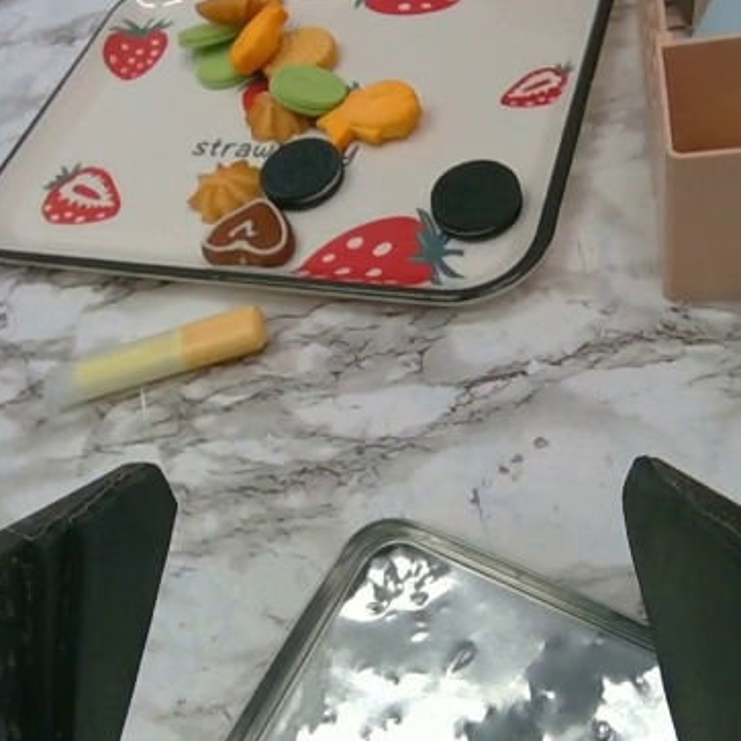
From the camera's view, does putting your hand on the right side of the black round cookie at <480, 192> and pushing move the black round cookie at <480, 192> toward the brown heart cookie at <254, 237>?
Yes.
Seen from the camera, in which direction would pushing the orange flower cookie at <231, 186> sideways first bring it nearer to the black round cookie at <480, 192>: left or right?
Right.
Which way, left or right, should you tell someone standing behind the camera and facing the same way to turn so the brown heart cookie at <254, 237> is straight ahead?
Left.
